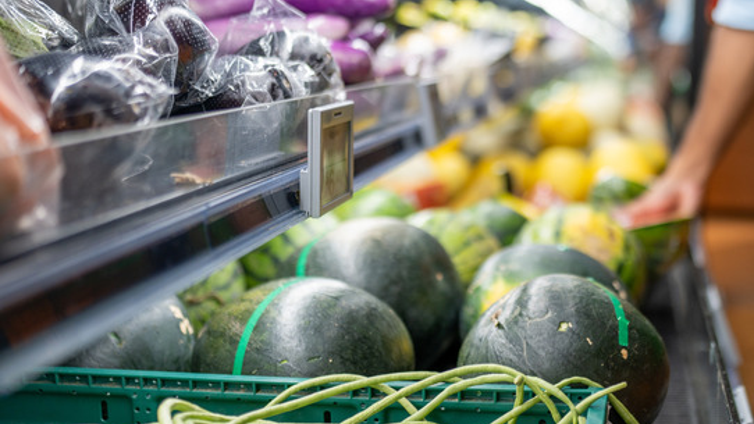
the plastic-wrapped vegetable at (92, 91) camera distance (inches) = 34.2
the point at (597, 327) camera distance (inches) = 44.7
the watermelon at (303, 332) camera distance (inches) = 45.2
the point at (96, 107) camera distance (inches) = 34.1
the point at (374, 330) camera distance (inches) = 46.8
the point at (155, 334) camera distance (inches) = 46.9
